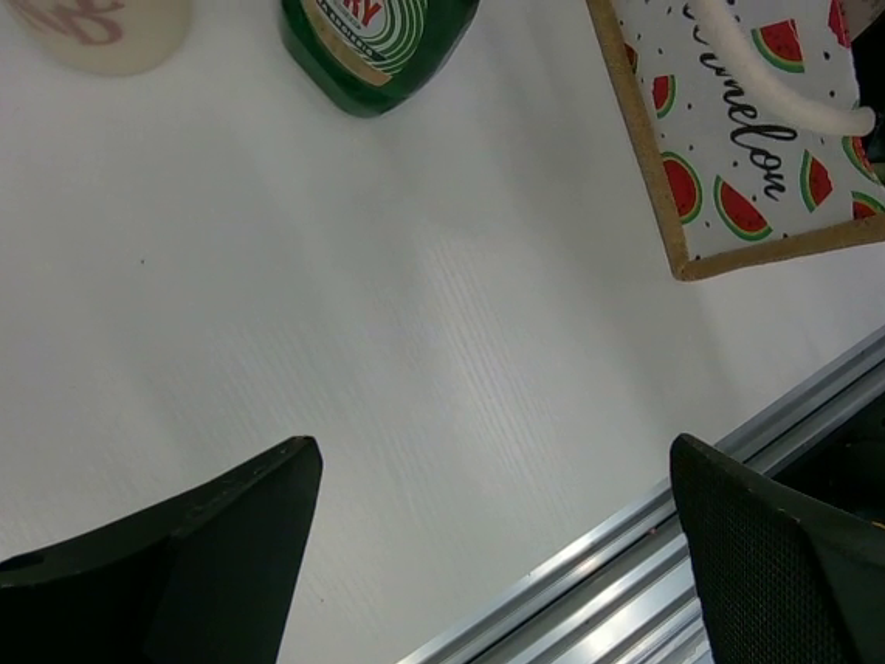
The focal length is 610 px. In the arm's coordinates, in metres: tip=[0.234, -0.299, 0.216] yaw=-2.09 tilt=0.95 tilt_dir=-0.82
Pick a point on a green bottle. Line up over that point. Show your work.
Green bottle: pixel (369, 53)
Going straight down, the gripper lands at: (353, 415)
Error right in the picture ≈ -0.006 m (measured in the arm's xy plane; from this camera angle, the point appears right of the landing spot)
Error up in the picture ≈ 0.165 m
Picture right, in the arm's axes = (cos(yaw), sin(yaw)) = (cos(-2.09), sin(-2.09)) = (-0.496, -0.868)
Picture up, in the arm's axes = (-sin(yaw), cos(yaw)) = (0.868, -0.496)
Move = error right · picture right + error up · picture up = -0.006 · (-0.496, -0.868) + 0.165 · (0.868, -0.496) = (0.146, -0.077) m
Goal = tip + move = (0.234, -0.299) + (0.146, -0.077) = (0.380, -0.376) m
Length of the move = √(0.146² + (-0.077)²) = 0.165 m
Lined up before moving (within 0.02 m)? 0.165 ≥ 0.02, so no
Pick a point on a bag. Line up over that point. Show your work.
Bag: pixel (758, 174)
Going straight down, the gripper lands at: (353, 415)
Error right in the picture ≈ 0.199 m
Error up in the picture ≈ 0.130 m
Picture right, in the arm's axes = (cos(yaw), sin(yaw)) = (cos(-2.09), sin(-2.09)) = (-0.496, -0.868)
Picture up, in the arm's axes = (-sin(yaw), cos(yaw)) = (0.868, -0.496)
Move = error right · picture right + error up · picture up = 0.199 · (-0.496, -0.868) + 0.130 · (0.868, -0.496) = (0.014, -0.237) m
Goal = tip + move = (0.234, -0.299) + (0.014, -0.237) = (0.248, -0.536) m
Length of the move = √(0.014² + (-0.237)²) = 0.237 m
Lined up before moving (within 0.02 m)? 0.237 ≥ 0.02, so no
